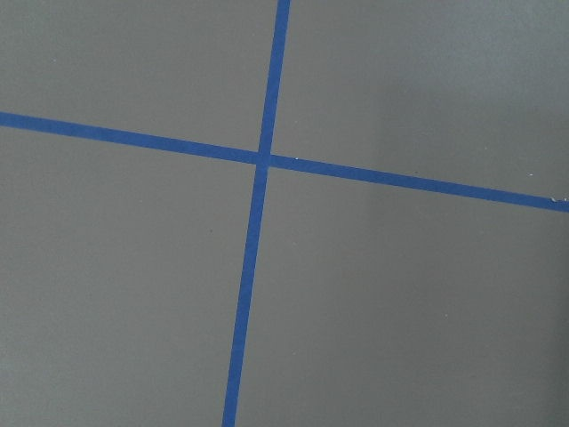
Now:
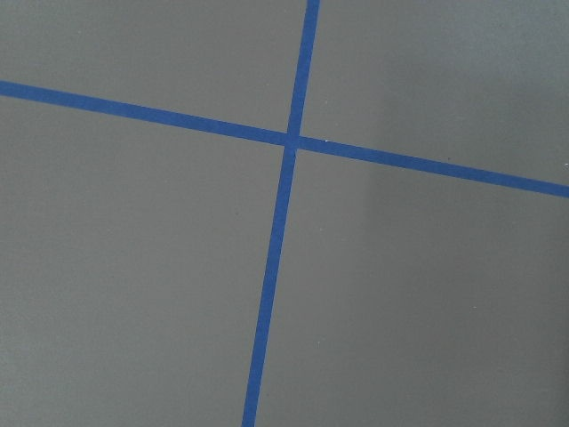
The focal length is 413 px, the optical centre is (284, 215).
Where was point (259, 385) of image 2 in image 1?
[236, 397]
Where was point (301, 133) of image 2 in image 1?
[272, 152]
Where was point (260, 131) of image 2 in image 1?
[232, 150]
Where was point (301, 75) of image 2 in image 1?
[271, 96]
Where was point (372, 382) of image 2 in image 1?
[347, 390]
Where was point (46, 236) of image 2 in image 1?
[26, 257]
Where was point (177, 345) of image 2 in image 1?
[155, 360]
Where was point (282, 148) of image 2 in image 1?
[254, 166]
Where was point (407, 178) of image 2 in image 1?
[376, 192]
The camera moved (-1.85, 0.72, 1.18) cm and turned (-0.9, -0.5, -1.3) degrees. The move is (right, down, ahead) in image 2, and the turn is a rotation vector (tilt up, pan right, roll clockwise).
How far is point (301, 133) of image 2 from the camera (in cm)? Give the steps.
Match in image 1: (272, 152)
Lens distortion: small
With the camera's turn undone = (272, 152) rotated by (0.9, 0.5, 1.3) degrees = (277, 145)
Disparity in x = 277 - 301 = -24 px
Pixels from centre = 277 - 284 = -7 px
Depth = (focal length × move right - pixels from centre × move ahead) / disparity = (413 × (-1.85) - (-7) × 1.18) / (-24) = (-764.05 - (-8.26)) / (-24) = -755.79 / (-24) = 31.5 cm
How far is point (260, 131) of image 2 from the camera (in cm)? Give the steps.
Match in image 1: (232, 150)
Lens distortion: small
With the camera's turn undone = (232, 150) rotated by (0.9, 0.5, 1.3) degrees = (237, 142)
Disparity in x = 237 - 260 = -23 px
Pixels from centre = 237 - 284 = -47 px
Depth = (focal length × move right - pixels from centre × move ahead) / disparity = (413 × (-1.85) - (-47) × 1.18) / (-23) = (-764.05 - (-55.46)) / (-23) = -708.59 / (-23) = 30.8 cm
